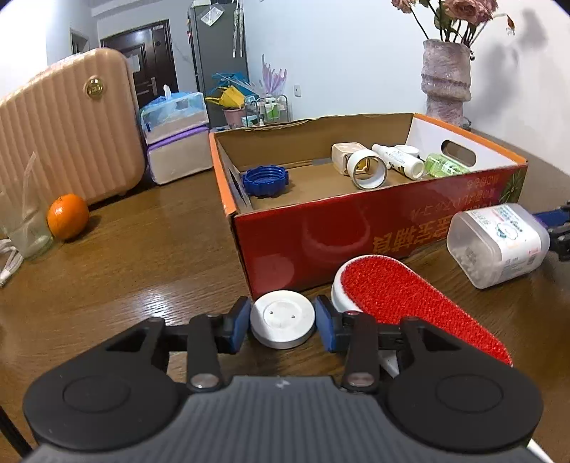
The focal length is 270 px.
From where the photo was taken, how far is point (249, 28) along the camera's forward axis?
6.594 feet

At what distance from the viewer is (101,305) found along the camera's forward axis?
7.07 inches

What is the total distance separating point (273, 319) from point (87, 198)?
0.35 metres

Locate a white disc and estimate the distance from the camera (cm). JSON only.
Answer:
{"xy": [283, 318], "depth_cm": 14.9}

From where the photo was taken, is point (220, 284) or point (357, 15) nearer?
point (220, 284)

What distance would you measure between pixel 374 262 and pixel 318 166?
0.23 metres

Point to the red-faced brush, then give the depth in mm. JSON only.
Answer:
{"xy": [409, 296], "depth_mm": 134}

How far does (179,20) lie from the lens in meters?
2.90

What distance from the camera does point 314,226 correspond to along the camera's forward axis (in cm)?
15.0

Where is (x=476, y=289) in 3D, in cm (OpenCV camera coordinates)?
(14.6, 3.9, 16.1)

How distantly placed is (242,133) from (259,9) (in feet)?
7.56

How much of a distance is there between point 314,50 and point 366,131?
130.8 cm

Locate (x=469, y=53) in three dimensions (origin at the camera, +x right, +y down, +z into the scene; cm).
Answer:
(43.7, -43.5, 39.6)

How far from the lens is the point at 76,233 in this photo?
0.876 ft

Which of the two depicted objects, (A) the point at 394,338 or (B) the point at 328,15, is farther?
(B) the point at 328,15

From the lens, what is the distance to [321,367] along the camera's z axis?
0.14m

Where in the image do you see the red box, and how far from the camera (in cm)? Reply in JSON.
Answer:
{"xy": [356, 235], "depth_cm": 16.4}

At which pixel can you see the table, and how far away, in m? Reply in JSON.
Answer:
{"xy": [143, 256], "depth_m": 0.229}

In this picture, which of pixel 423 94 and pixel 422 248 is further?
pixel 423 94

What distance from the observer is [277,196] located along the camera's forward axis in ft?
0.97

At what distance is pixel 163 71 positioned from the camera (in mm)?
3318

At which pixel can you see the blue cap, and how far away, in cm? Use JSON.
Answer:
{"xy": [265, 180], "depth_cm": 29.2}
